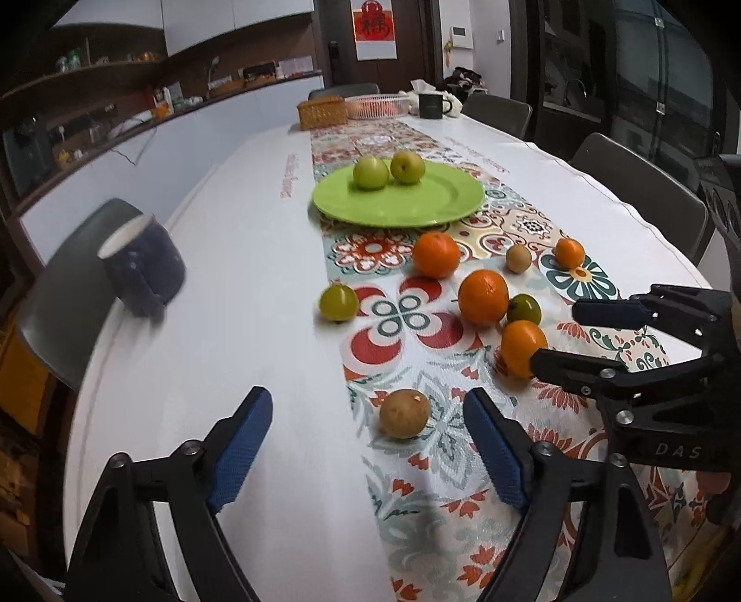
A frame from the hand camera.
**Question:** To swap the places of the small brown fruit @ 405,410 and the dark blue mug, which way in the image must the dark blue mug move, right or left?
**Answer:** right

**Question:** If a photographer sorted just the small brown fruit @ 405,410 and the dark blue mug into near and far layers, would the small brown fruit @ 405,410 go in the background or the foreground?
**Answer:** the foreground

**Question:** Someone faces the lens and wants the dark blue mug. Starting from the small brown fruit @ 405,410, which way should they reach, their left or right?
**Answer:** right

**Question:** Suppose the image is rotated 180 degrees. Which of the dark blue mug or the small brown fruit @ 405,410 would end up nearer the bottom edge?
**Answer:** the dark blue mug

